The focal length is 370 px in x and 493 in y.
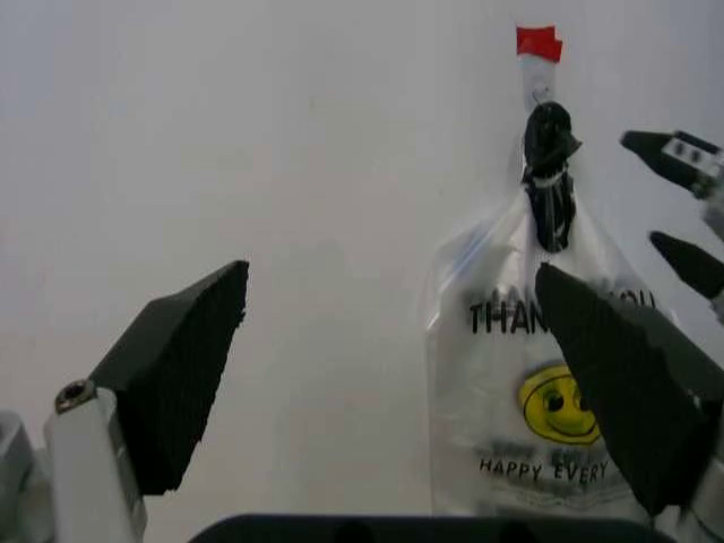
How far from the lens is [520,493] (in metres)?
0.45

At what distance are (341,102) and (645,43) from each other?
1.301 feet

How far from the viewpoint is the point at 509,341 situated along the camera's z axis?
0.44 m

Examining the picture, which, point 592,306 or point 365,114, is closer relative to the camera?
point 592,306

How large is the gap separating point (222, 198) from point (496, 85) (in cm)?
35.0

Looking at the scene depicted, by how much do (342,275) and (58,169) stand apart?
0.34m

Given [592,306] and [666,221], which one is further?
[666,221]

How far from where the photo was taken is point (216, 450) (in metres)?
0.45

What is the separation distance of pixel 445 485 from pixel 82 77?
1.866 feet

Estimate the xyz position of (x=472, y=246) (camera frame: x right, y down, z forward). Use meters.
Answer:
(0.141, -0.027, 0.461)

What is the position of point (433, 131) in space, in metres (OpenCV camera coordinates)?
(0.090, -0.132, 0.449)

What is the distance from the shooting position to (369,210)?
17.65 inches

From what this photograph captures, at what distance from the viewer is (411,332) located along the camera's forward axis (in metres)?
0.46

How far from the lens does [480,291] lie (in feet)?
1.49

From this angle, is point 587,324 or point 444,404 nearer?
point 587,324

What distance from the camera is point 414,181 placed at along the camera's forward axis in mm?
451

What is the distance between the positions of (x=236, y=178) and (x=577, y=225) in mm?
420

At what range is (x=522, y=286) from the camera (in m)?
0.44

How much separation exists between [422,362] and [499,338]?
0.318 feet

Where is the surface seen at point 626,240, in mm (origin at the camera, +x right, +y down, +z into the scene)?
(353, -34, 481)

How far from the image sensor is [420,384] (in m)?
0.47
